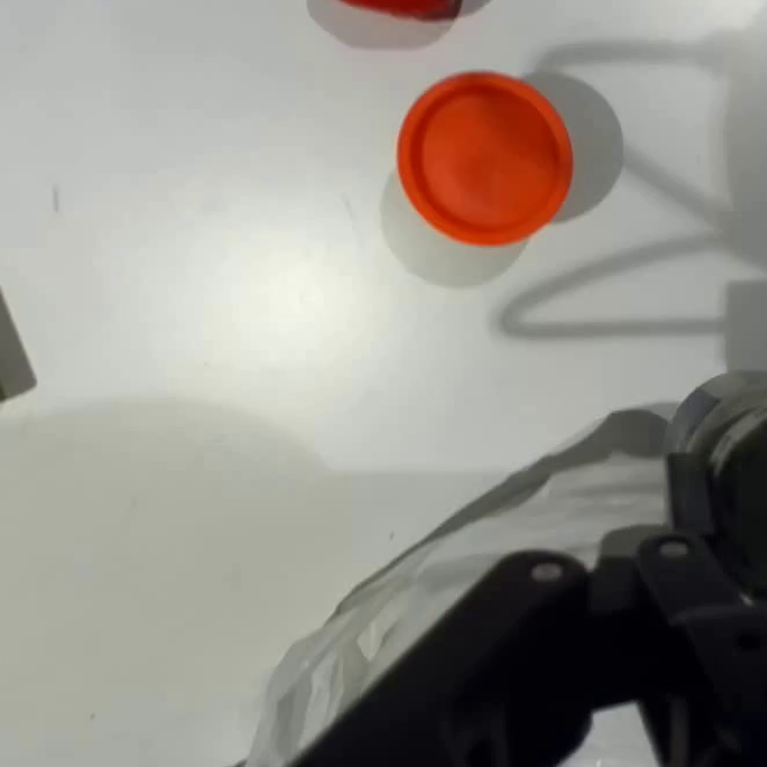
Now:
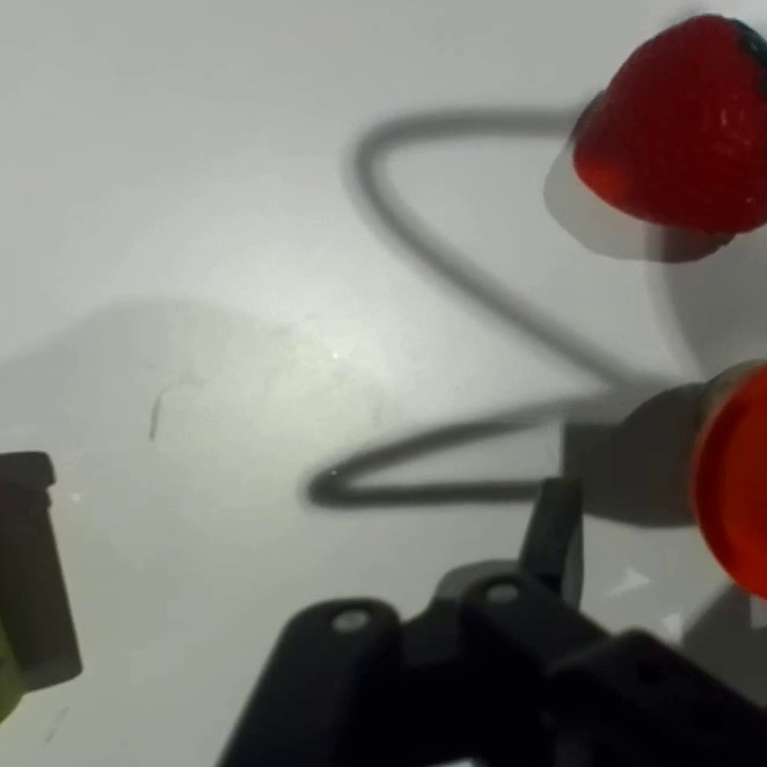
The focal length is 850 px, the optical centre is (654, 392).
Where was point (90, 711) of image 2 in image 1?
[47, 414]
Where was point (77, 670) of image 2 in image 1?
[31, 382]
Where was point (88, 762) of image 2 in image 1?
[51, 452]
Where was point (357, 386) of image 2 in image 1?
[197, 158]
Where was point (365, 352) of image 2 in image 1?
[198, 133]
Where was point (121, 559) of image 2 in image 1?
[49, 300]
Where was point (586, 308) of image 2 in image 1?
[353, 86]
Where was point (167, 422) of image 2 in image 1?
[65, 196]
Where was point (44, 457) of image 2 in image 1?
out of view
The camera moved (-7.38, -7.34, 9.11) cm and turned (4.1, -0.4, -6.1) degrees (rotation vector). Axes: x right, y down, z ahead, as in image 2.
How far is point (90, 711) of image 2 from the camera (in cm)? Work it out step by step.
Same point in image 1: (47, 414)
Lens distortion: small
With the camera's turn undone = (47, 414) rotated by (-4.1, 0.4, 6.1) degrees = (53, 410)
Parallax in y = 410 - 711 = -301 px
Pixels from centre = 410 - 392 = 18 px
Depth = (focal length · move down - pixels from centre · move ahead) / parallax = (850 · (-7.34) - 18 · 9.11) / (-301) = (-6239 - 163.98) / (-301) = -6402.98 / (-301) = 21.3 cm
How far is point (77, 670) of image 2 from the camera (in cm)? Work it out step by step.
Same point in image 1: (31, 382)
Lens distortion: small
With the camera's turn undone = (31, 382) rotated by (-4.1, 0.4, 6.1) degrees = (42, 377)
Parallax in y = 377 - 670 = -293 px
Pixels from centre = 377 - 392 = -15 px
Depth = (focal length · move down - pixels from centre · move ahead) / parallax = (850 · (-7.34) - (-15) · 9.11) / (-293) = (-6239 - (-136.65)) / (-293) = -6102.35 / (-293) = 20.8 cm
